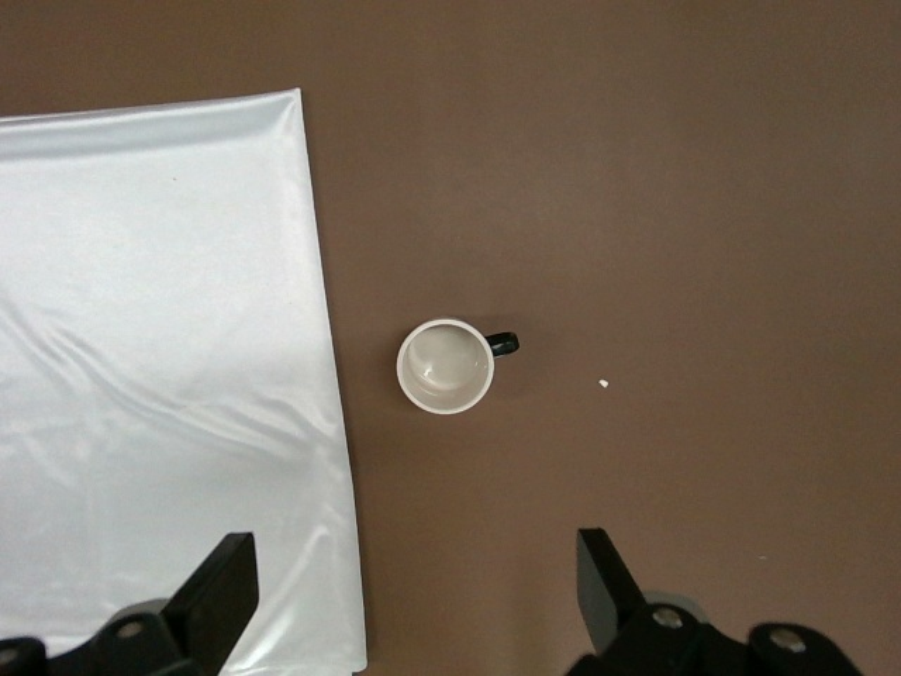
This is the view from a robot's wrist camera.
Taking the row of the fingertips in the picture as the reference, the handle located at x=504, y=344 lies above it.
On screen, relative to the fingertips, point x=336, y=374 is higher.
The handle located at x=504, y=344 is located 16.8 in from the end effector's fingertips.
